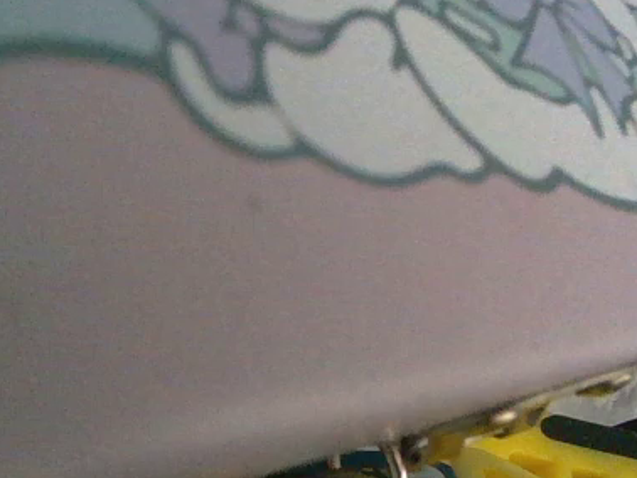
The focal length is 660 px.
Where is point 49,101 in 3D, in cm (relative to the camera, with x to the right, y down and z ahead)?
(-1.9, -1.0, 4.8)

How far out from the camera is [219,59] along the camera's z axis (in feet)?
0.184

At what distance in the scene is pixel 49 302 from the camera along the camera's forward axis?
0.148ft

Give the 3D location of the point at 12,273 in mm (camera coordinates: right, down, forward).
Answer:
(-21, 2, 45)

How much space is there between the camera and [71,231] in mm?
47

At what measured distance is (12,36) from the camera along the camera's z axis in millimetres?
46

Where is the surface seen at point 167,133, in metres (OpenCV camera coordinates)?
(-0.012, -0.008, 0.052)

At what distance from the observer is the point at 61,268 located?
0.046 metres

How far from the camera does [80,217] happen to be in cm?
4.8

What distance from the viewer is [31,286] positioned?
0.148ft

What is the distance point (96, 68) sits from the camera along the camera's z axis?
0.164 ft

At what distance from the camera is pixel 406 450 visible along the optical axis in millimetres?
77
